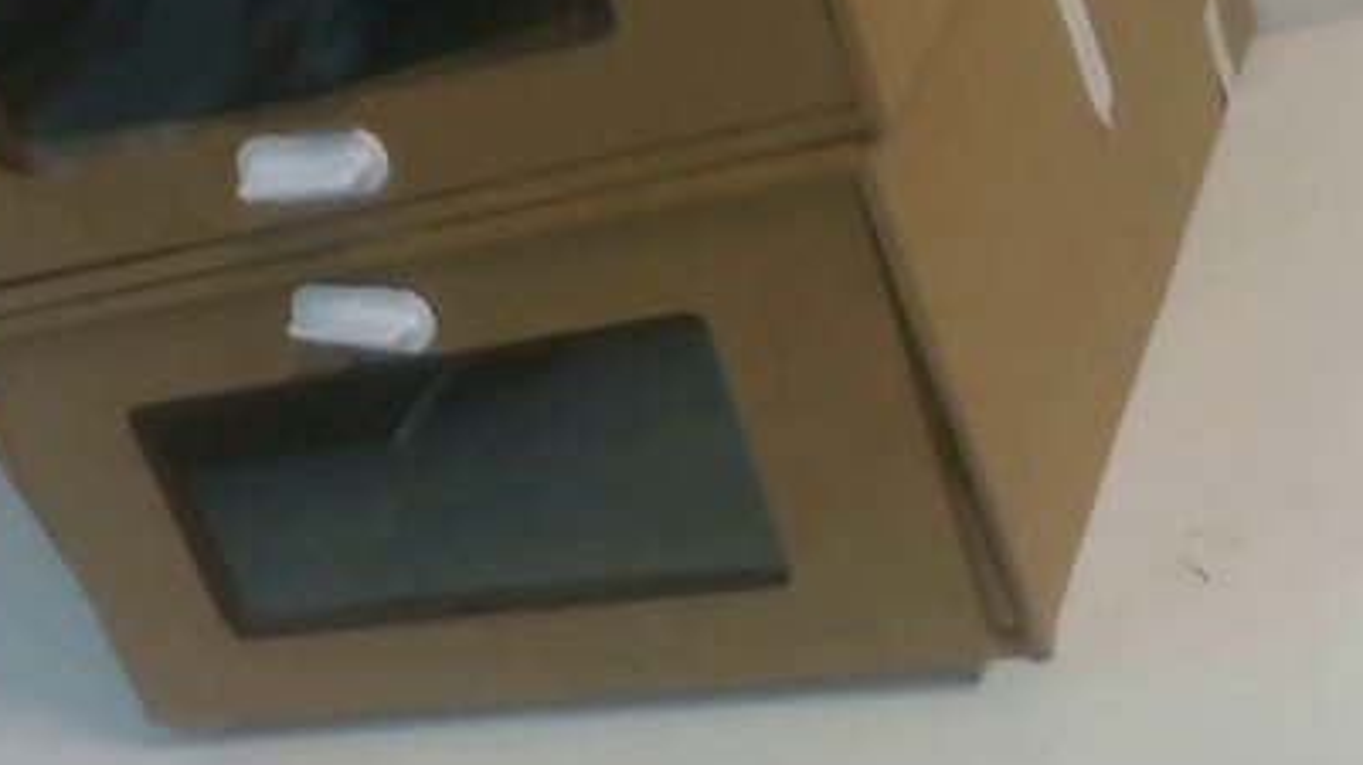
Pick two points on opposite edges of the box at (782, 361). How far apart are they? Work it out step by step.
Actual span ≈ 37.1 cm
Endpoints: (128, 662), (1201, 170)
Apparent span = √((1201 - 128)² + (662 - 170)²) = 1180 px
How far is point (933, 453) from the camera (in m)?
0.474
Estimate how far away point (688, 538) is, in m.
0.521
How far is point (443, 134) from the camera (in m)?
0.468
